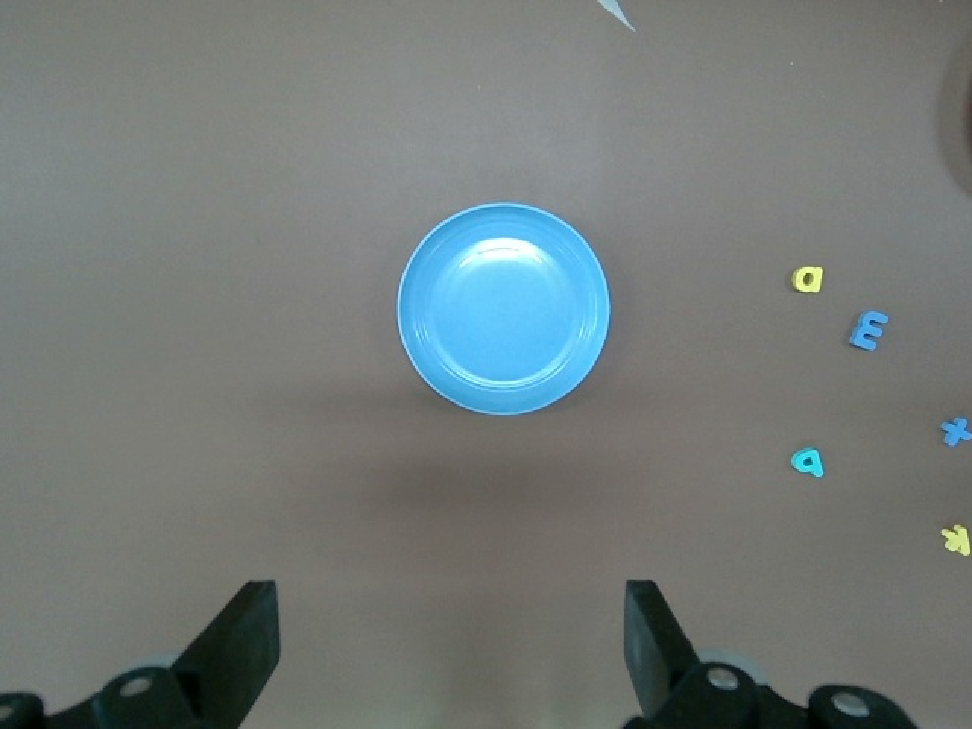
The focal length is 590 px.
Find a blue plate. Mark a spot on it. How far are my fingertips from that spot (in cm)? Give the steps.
Where the fingertips would meet: pixel (453, 593), depth ≈ 16.4 cm
Blue plate: pixel (504, 302), depth ≈ 56.6 cm
Ahead = object depth - fingertip depth = 56.6 - 16.4 = 40.2 cm
Right of the fingertips ≈ 2.4 cm
Down from the fingertips ≈ -12.8 cm
Straight-line distance = sqrt(ahead^2 + right^2 + down^2) = sqrt(40.2^2 + 2.4^2 + (-12.8)^2) = 42.3 cm
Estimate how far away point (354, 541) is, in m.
0.614
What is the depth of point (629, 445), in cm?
59.8
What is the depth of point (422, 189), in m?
0.552
